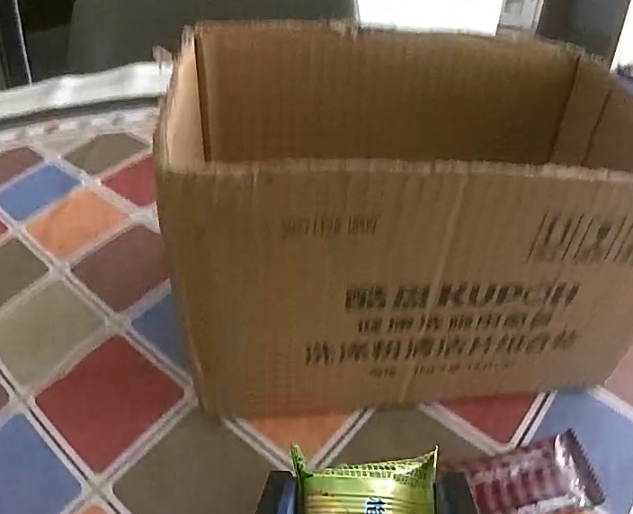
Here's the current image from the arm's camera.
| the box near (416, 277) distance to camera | 20.8 centimetres |
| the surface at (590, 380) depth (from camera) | 27.9 centimetres |
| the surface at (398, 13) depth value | 133.1 centimetres |
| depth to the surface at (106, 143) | 48.8 centimetres |
